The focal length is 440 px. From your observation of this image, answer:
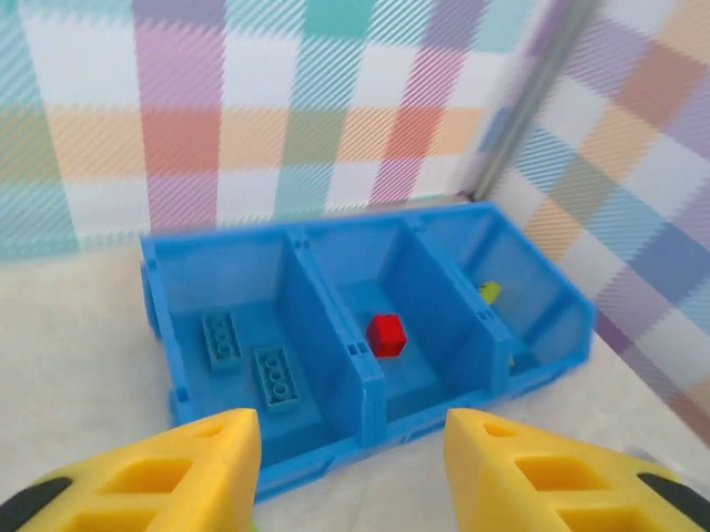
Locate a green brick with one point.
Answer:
[488,290]

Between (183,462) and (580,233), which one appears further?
(580,233)

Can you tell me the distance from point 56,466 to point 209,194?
0.353 m

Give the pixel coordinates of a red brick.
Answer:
[387, 334]

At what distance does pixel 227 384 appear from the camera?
1.453 ft

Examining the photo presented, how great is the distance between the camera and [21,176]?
1.505ft

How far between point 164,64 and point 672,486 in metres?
0.515

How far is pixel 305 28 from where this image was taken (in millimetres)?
491

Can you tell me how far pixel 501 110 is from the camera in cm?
75.5

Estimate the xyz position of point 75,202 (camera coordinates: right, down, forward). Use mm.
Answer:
(-320, -76, 506)

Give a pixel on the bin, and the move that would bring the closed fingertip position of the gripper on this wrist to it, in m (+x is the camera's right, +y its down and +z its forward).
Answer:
(357, 382), offset (0.007, 0.062, 0.272)

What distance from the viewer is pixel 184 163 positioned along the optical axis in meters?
0.537

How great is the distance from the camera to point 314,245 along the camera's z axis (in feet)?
1.646

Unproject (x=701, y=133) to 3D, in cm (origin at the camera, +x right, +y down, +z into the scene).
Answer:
(45.8, -17.4, 56.0)

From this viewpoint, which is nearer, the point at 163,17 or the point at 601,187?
the point at 163,17

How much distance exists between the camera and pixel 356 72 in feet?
1.849

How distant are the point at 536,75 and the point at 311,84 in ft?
1.313

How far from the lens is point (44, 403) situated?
390 mm

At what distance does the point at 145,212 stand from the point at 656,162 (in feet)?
2.304
